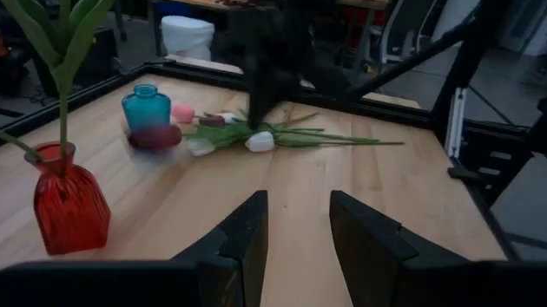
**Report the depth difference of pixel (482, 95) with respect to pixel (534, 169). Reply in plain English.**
By about 1.34 metres.

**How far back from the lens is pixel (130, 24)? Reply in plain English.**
Approximately 4.24 metres.

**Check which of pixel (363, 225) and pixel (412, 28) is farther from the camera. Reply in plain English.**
Pixel (412, 28) lies farther out.

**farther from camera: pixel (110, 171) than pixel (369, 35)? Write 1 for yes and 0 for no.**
0

